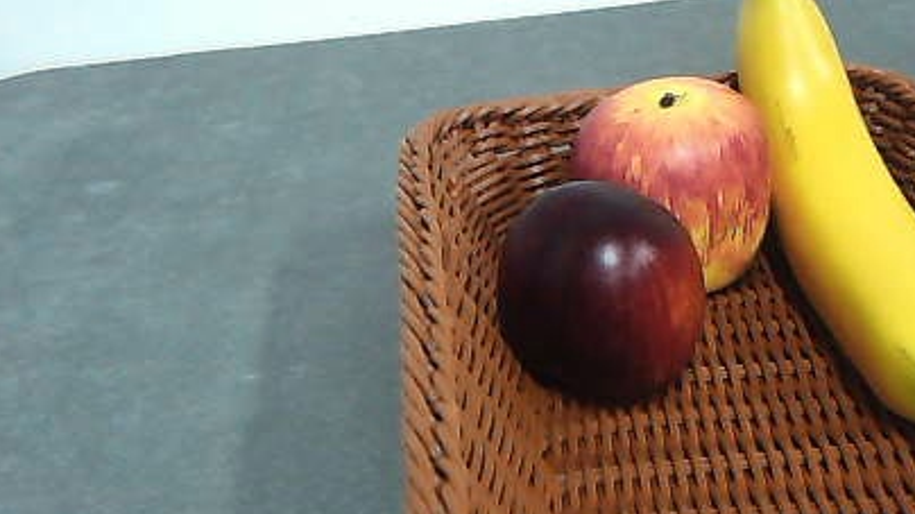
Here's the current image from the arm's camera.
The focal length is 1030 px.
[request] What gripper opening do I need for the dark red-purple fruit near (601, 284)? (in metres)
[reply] 0.061 metres
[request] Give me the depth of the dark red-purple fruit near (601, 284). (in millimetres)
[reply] 292 millimetres
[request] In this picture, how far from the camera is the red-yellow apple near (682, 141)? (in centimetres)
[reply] 33.2 centimetres
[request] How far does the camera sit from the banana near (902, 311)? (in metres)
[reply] 0.288 metres
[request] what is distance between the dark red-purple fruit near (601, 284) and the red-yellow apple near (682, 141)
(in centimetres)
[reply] 6.9 centimetres
